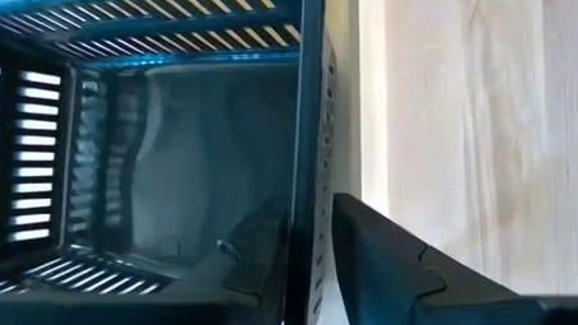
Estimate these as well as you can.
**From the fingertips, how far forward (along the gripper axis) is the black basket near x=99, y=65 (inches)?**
3.6 inches

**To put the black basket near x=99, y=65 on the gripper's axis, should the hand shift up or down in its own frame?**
up

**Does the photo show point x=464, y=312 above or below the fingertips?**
below

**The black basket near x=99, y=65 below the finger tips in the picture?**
no

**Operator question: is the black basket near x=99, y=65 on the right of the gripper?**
no

